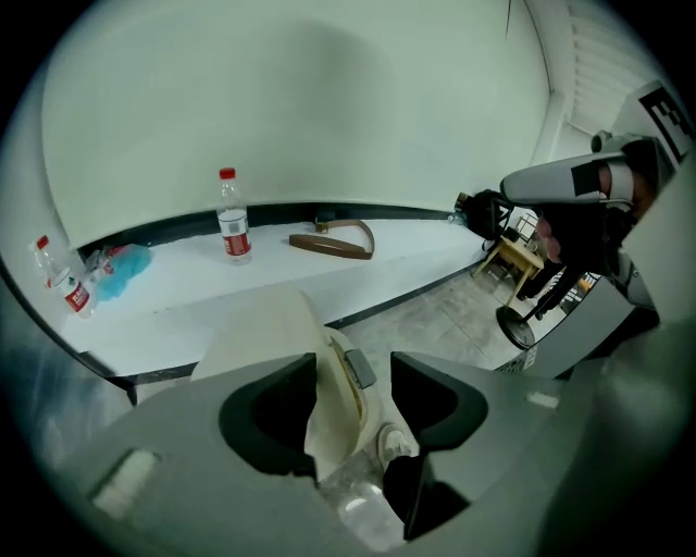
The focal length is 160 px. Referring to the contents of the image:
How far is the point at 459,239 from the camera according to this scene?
856 mm

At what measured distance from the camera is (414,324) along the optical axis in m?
0.839

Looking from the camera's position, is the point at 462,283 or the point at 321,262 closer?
the point at 321,262

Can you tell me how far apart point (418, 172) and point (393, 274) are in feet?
1.484

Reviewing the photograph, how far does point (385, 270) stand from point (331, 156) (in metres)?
0.407

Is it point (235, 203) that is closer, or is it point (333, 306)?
point (235, 203)

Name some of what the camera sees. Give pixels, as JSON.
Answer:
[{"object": "lid", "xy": [266, 338]}]

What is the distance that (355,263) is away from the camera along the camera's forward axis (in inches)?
18.95

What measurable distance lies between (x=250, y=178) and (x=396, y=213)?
27.04 inches

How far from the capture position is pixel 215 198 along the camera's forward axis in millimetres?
334

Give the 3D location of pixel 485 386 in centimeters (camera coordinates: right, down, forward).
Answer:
(5.1, 4.1, 4.3)

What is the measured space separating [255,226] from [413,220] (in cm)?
82.1

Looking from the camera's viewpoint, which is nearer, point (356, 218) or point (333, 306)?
point (333, 306)

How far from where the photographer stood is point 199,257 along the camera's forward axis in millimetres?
365

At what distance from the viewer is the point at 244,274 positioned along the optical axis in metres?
0.361

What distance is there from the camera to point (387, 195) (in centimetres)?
60.7

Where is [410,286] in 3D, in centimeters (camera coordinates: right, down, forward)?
(31.9, 5.4, 81.1)

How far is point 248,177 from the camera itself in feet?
1.140
